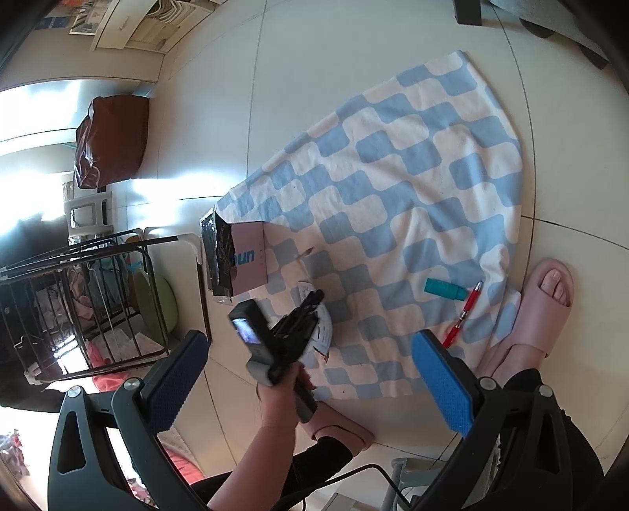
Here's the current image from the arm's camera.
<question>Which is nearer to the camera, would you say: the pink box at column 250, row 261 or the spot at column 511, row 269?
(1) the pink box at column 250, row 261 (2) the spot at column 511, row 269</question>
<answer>(2)</answer>
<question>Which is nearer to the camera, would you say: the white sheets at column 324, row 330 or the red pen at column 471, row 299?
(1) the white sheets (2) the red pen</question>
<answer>(2)</answer>
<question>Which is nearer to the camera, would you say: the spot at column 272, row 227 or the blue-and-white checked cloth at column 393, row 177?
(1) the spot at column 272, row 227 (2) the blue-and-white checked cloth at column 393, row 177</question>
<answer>(2)</answer>
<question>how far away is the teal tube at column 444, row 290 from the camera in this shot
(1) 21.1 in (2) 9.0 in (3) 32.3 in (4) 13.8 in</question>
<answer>(4)</answer>
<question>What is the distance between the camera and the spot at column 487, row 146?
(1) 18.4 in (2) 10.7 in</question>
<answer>(2)</answer>
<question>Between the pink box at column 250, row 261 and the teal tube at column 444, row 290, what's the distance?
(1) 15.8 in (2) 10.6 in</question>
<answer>(1)</answer>
